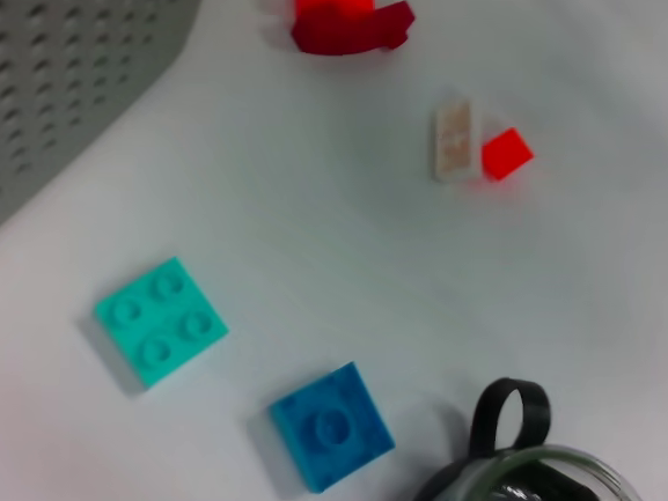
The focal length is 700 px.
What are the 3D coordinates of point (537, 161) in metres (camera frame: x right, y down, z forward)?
(0.088, -0.039, 0.310)

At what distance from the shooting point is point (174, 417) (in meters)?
0.23

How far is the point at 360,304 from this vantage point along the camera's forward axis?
0.854 feet

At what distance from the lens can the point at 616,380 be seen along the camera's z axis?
0.942 feet

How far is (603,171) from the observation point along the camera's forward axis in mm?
320

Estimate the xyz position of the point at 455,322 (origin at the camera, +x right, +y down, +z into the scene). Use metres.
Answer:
(0.047, 0.028, 0.271)

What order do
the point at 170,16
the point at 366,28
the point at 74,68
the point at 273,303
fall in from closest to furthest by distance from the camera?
1. the point at 74,68
2. the point at 170,16
3. the point at 273,303
4. the point at 366,28

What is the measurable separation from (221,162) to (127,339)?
0.08m

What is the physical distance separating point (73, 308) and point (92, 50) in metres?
0.09

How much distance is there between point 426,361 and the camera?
26.2 cm

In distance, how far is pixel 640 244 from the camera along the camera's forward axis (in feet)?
1.03

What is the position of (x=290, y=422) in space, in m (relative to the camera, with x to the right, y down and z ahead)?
(-0.014, 0.056, 0.226)

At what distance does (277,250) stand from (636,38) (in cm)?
22.2

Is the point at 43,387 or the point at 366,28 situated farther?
the point at 366,28

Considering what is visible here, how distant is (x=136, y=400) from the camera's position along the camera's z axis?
0.22 metres

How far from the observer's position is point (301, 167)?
0.27 metres

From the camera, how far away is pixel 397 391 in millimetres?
254

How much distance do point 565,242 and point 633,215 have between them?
41mm

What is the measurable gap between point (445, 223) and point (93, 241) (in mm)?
135

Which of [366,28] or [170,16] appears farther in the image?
[366,28]

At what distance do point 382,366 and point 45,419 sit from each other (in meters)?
0.11

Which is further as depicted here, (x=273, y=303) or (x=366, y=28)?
(x=366, y=28)

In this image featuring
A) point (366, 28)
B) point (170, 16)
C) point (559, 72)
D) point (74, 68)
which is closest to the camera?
point (74, 68)
